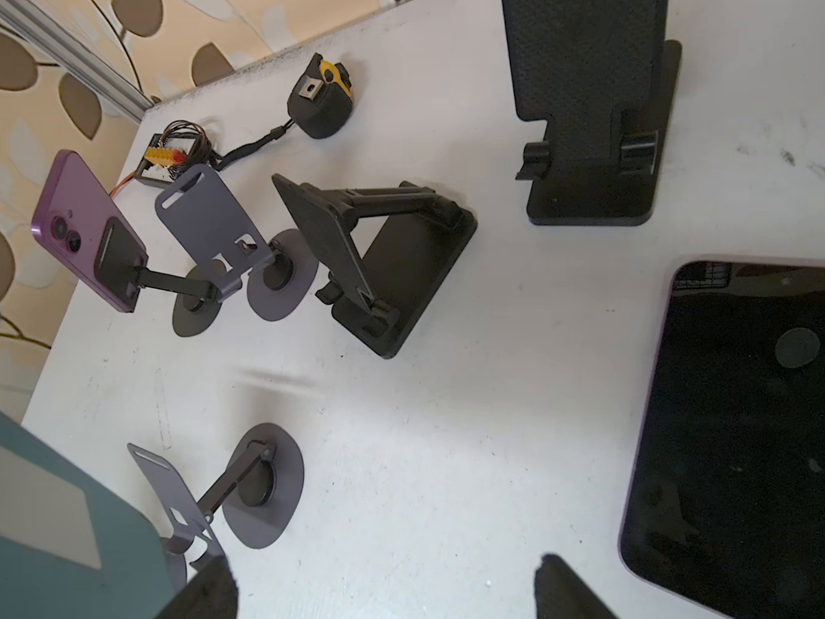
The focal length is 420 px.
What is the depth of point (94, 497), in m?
0.146
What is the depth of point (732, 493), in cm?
18.1
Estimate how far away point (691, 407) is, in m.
0.197
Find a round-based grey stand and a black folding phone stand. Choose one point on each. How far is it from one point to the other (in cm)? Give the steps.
Round-based grey stand: at (256, 522), depth: about 31.7 cm
Black folding phone stand: at (405, 260), depth: about 31.0 cm
Difference in the image plane: about 21.7 cm
Depth difference = 31.7 - 31.0 = 0.7 cm
Total distance = sqrt(difference in the image plane^2 + depth difference^2) = sqrt(21.7^2 + 0.7^2) = 21.7 cm
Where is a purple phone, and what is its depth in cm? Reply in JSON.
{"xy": [82, 229], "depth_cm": 32.5}
